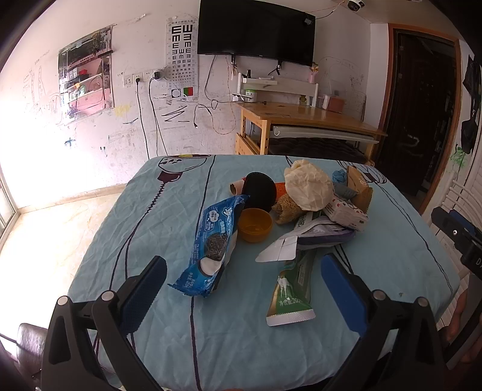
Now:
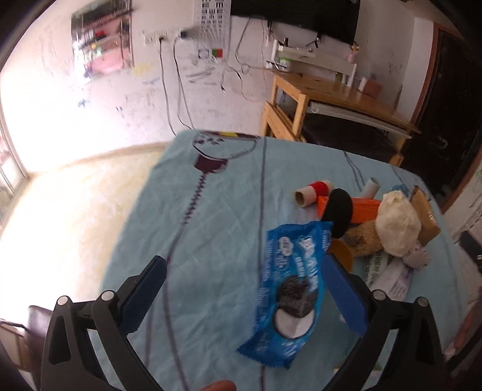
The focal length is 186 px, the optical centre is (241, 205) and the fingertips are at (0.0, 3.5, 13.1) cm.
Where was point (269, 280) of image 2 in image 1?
[199, 239]
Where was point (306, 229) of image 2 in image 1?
[228, 202]
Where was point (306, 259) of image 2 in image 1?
[227, 221]
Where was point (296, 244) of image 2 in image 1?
[221, 213]
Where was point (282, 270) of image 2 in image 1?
[209, 231]
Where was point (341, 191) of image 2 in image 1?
[257, 174]
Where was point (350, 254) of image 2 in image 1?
[271, 219]
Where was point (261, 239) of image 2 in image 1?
[200, 217]
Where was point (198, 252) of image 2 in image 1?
[153, 228]
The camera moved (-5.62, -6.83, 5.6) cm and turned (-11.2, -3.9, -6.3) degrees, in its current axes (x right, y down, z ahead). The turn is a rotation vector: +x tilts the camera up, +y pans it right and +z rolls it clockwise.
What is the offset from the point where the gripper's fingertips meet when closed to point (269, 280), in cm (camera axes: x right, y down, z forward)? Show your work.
In image 1: (199, 239)
Lens distortion: small
With the camera's turn undone = (199, 239) rotated by (11.2, 3.9, 6.3) degrees = (211, 198)
Parallax in y = 198 - 280 = -82 px
Pixels from centre = 198 - 205 = -7 px
Depth = (focal length * move down - pixels from centre * move ahead) / parallax = (186 * (-6.83) - (-7) * 5.6) / (-82) = (-1270.38 - (-39.2)) / (-82) = -1231.18 / (-82) = 15.0 cm
Right of the camera: about 2.4 cm
Down from the camera: about 6.5 cm
From the fingertips = (right, down, depth) - fingertips = (2.4, 6.5, 15.0) - (0.0, 3.5, 13.1) = (2.4, 3.0, 1.9) cm
Between the fingers? no
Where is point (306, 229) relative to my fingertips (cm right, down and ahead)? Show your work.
In image 1: (228, 202)
Lens distortion: small
With the camera's turn undone = (228, 202) rotated by (11.2, 3.9, 6.3) degrees = (243, 164)
Parallax in y = 164 - 229 = -65 px
Pixels from centre = 164 - 205 = -41 px
Depth = (focal length * move down - pixels from centre * move ahead) / parallax = (186 * (-6.83) - (-41) * 5.6) / (-65) = (-1270.38 - (-229.6)) / (-65) = -1040.78 / (-65) = 16.0 cm
Right of the camera: about 5.9 cm
Down from the camera: about 2.2 cm
From the fingertips = (right, down, depth) - fingertips = (5.9, 2.2, 16.0) - (0.0, 3.5, 13.1) = (5.9, -1.3, 2.9) cm
Between the fingers? no
